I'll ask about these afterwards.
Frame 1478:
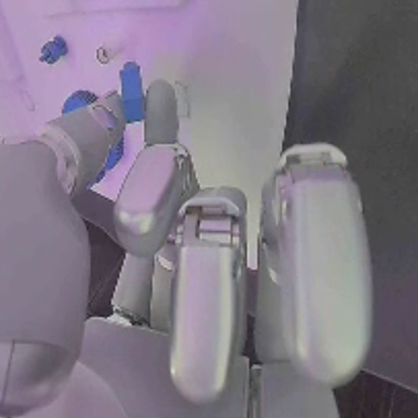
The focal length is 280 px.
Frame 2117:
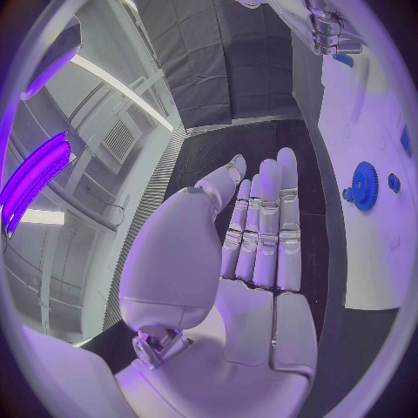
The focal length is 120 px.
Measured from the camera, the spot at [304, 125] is 0.794 metres away.
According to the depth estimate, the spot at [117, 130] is 1.211 metres from the camera.
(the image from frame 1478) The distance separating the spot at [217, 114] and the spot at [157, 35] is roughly 0.048 metres.
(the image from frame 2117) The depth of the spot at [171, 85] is 0.941 metres.
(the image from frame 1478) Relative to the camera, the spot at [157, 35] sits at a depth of 0.138 metres.
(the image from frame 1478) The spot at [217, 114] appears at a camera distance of 0.156 metres.
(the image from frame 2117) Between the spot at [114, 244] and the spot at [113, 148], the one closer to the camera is the spot at [114, 244].
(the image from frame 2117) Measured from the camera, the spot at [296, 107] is 0.812 metres away.
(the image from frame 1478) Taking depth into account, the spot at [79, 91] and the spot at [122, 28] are 0.061 metres apart.
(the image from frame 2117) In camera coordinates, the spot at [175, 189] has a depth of 1.020 metres.
